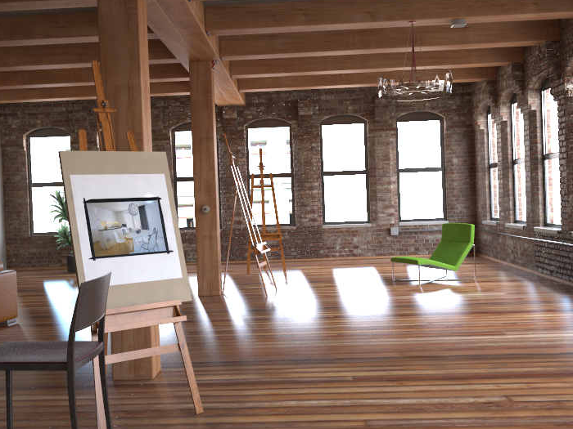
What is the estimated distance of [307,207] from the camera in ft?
46.8

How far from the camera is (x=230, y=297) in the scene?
9303mm

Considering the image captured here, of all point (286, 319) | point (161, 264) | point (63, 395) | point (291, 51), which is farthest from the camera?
point (291, 51)

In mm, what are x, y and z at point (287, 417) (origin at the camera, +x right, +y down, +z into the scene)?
(6, 1151, 4123)

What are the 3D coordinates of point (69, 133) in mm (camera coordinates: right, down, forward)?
(-4310, -1613, 14268)

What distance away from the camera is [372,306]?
810 cm

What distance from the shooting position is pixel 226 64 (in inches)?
407

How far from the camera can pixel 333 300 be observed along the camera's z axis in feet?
28.6

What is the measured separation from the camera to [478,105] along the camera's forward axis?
13.5 meters

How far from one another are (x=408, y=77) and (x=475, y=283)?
136 inches

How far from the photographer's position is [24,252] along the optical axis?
47.2 feet

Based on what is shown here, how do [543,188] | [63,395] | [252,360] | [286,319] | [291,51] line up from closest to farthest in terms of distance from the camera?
1. [63,395]
2. [252,360]
3. [286,319]
4. [291,51]
5. [543,188]

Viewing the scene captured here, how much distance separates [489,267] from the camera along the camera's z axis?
11.8m

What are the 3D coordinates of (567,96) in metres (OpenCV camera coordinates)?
(3.54, -1.49, 9.27)

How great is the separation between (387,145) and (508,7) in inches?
253

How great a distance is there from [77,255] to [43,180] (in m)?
11.2

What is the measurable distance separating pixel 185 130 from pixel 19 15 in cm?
657

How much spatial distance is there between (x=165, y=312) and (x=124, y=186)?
31.0 inches

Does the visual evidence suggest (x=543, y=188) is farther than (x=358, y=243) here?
No

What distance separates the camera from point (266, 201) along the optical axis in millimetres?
14437

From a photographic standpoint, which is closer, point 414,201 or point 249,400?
point 249,400

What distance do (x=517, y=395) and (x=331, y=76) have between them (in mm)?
8601

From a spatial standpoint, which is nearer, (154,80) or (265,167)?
(154,80)
